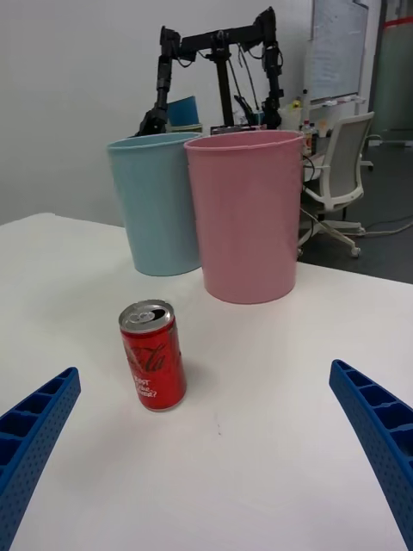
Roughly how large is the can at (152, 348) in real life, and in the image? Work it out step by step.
Actual size ≈ 11.0 cm
Edge pixels: (143, 301), (164, 409)
Size in the image = √((164 - 143)² + (409 - 301)²) = 110 px
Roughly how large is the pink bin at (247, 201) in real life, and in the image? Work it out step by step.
Actual size ≈ 26.4 cm
Edge pixels: (242, 132), (266, 300)
Size in the image = √((266 - 242)² + (300 - 132)²) = 170 px
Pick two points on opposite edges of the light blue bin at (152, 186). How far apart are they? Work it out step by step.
Actual size ≈ 26.3 cm
Edge pixels: (154, 135), (154, 275)
Size in the image = 275 - 135 = 140 px
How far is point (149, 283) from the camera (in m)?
0.59
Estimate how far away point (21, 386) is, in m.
0.39
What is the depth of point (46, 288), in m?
0.61
